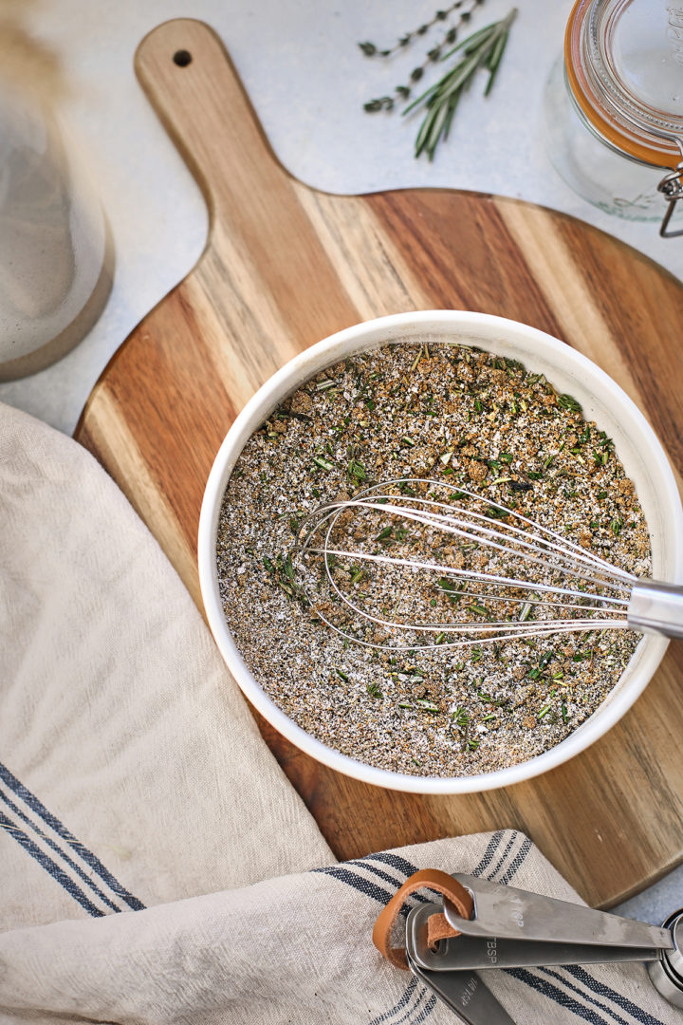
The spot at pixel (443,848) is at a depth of 459 mm.
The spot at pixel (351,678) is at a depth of 466 mm.
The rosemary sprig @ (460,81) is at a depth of 509 mm.
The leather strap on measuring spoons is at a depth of 428 mm.
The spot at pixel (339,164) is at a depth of 527 mm.
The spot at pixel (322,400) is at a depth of 462 mm.
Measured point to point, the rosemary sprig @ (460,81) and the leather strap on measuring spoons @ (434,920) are 363 mm apart.
